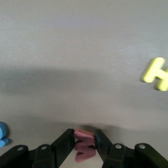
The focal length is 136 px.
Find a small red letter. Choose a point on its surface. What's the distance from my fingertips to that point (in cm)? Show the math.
Where the fingertips would meet: pixel (84, 133), depth ≈ 16.4 cm
Small red letter: pixel (84, 145), depth ≈ 14.3 cm
Forward = object depth − fingertip depth = 14.3 − 16.4 = -2.1 cm
Right of the fingertips ≈ 0.2 cm
Down from the fingertips ≈ 0.5 cm
Distance = √(forward² + right² + down²) = √((-2.1)² + 0.2² + 0.5²) = 2.2 cm
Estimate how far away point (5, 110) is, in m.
0.169
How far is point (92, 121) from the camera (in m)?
0.169
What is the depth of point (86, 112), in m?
0.168
